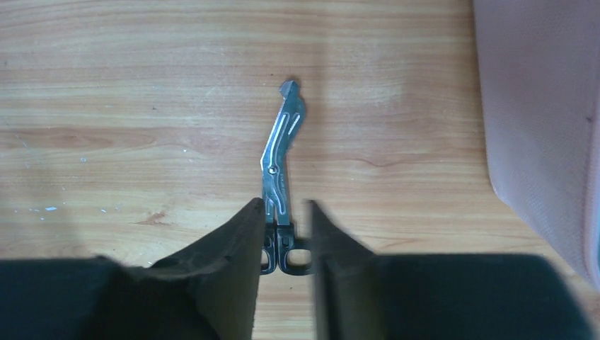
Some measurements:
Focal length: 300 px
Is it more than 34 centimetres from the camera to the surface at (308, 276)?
Nope.
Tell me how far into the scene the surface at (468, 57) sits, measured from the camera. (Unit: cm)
Somewhere near 16.1 centimetres.
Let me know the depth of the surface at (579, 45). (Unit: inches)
It's 3.8 inches away.
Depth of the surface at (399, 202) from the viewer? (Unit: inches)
8.0 inches.
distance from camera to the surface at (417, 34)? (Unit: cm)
About 15.6 centimetres from the camera.
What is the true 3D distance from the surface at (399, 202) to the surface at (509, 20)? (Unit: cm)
Around 11.8 centimetres, point to point.
